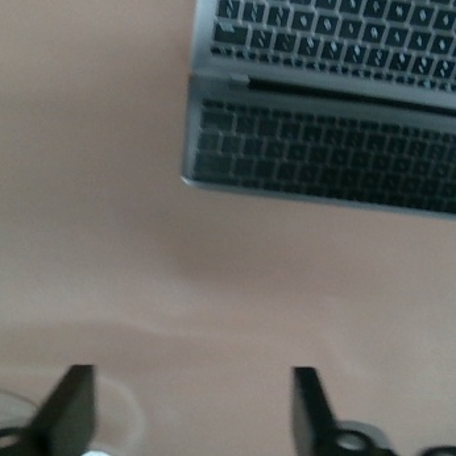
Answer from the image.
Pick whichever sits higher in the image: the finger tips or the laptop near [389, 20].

In the image, the laptop near [389, 20] appears higher than the finger tips.

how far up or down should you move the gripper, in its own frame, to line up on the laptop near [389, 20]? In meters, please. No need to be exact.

Move the gripper 0.18 m up.

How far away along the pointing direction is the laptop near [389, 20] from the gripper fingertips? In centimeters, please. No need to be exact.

About 24 cm along the axis.

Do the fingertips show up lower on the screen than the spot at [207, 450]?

No.

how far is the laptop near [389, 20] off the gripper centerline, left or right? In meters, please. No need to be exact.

Something like 0.14 m to the right.

